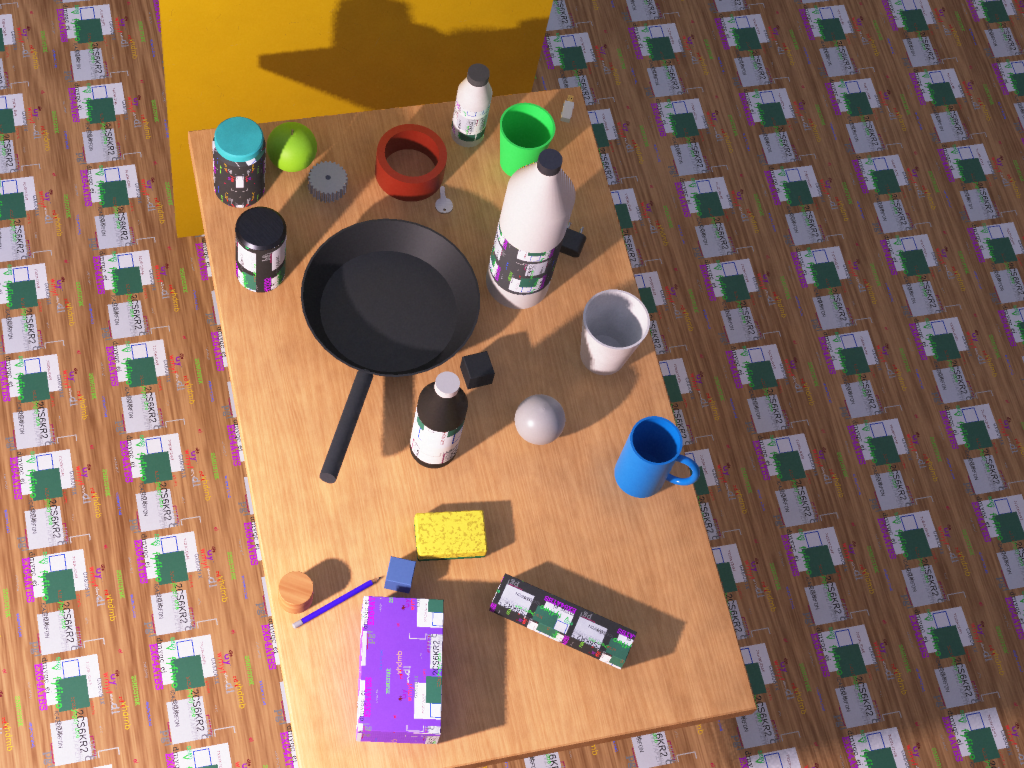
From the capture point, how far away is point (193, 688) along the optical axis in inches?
110.46

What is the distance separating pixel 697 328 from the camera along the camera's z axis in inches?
126.11

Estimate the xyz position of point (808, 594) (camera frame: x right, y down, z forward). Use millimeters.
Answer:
(497, 353, 3009)

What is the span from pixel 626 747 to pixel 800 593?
1.336 ft

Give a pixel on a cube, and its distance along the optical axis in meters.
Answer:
[477, 370], 2.377 meters

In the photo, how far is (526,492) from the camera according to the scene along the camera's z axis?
234.8 centimetres

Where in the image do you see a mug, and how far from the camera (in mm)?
(656, 448), 2367 mm

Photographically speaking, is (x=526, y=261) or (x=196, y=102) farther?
(x=196, y=102)

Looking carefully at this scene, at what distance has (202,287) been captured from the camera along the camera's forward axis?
3.111 metres

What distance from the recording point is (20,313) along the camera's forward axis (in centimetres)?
304.5

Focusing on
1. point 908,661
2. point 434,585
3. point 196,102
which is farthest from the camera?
point 908,661

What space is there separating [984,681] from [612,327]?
1019 mm

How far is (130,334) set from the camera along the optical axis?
3.055 meters

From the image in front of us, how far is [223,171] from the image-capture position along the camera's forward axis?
2397mm

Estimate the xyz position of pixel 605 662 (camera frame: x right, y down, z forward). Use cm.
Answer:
(11.8, 35.1, 225.9)

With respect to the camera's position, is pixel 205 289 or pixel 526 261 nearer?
pixel 526 261

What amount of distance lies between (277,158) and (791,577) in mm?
1155

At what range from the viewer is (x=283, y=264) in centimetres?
239.4

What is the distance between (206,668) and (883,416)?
4.111 ft
